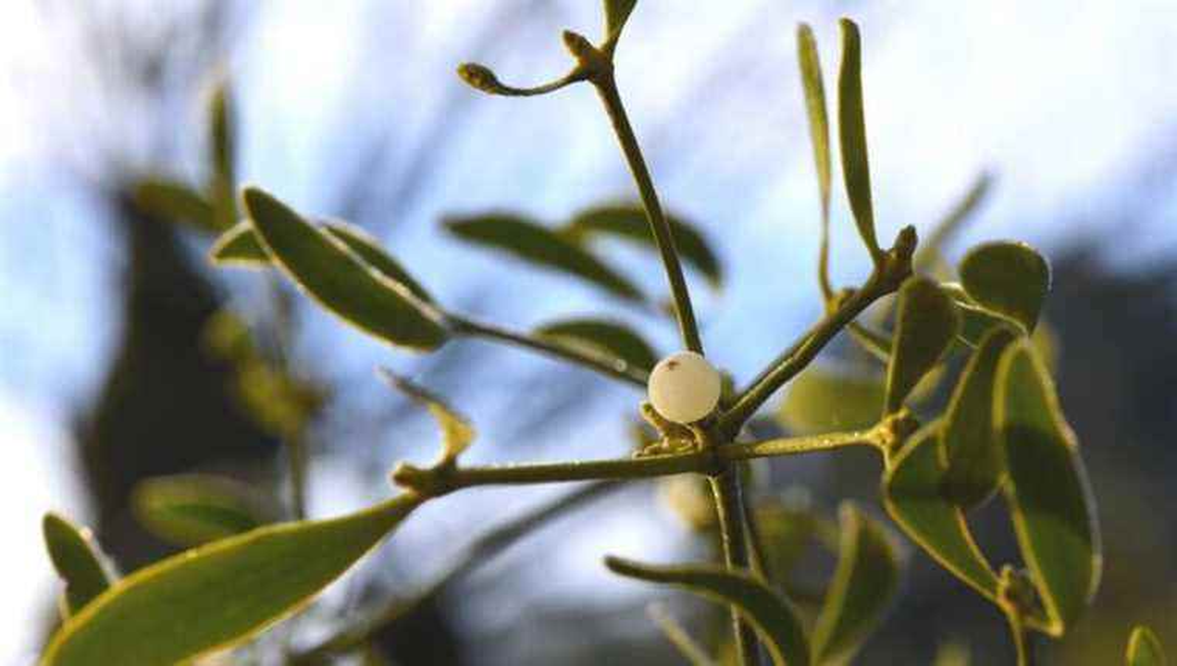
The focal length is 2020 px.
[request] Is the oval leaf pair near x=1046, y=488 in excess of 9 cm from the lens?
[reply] yes
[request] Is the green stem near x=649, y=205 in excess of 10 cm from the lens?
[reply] yes
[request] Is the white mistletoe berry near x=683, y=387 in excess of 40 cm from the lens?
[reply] no
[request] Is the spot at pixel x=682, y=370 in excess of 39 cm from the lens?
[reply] no
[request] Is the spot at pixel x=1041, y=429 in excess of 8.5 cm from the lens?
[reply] yes
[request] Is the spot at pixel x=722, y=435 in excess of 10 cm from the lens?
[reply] yes
